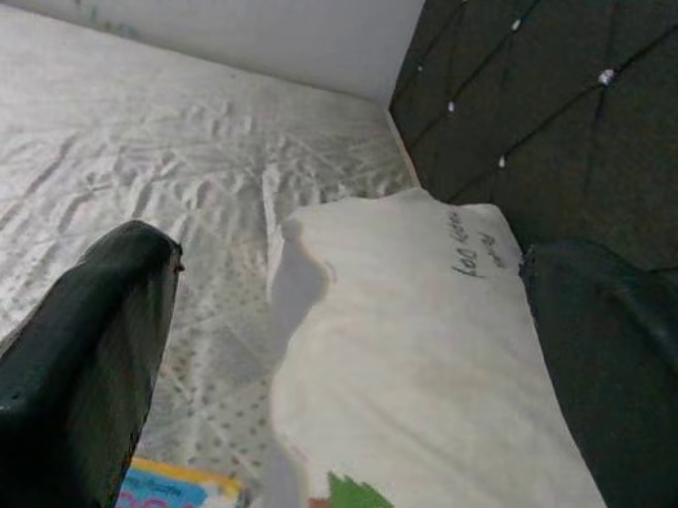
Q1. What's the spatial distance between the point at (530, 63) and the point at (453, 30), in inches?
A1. Just about 14.1 in.

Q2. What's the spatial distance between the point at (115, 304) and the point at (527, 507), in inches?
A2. Just about 13.9 in.

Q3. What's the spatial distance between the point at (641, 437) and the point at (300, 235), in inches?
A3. Just about 22.4 in.

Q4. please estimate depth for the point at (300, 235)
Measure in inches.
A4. I'd estimate 24.9 in.

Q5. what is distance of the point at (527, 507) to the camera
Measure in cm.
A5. About 34.9 cm from the camera.

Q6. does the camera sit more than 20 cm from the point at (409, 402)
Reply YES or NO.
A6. YES

